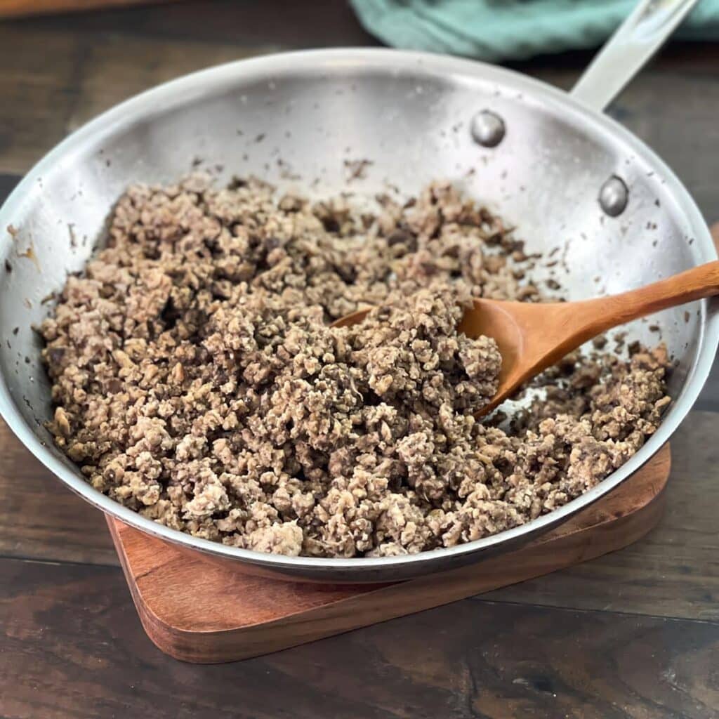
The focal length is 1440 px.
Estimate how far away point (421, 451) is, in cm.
53.8
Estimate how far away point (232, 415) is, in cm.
55.4
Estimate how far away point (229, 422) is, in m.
0.553
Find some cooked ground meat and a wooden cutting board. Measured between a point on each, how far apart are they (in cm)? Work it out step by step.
Cooked ground meat: at (317, 396), depth ~ 54.0 cm
Wooden cutting board: at (309, 609), depth ~ 54.1 cm
Offset across the image ~ 8.1 cm
Depth offset = 54.1 - 54.0 = 0.1 cm
Total distance = sqrt(offset across the image**2 + depth offset**2) = sqrt(8.1**2 + 0.1**2) = 8.1 cm
